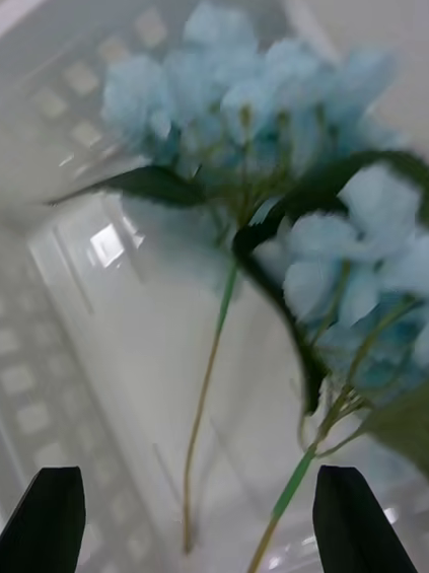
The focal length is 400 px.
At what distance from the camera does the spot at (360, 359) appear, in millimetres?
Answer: Around 176 mm
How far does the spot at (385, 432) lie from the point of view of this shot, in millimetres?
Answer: Around 186 mm
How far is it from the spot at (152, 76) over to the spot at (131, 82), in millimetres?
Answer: Around 15 mm
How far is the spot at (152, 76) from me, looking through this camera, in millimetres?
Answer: Around 207 mm
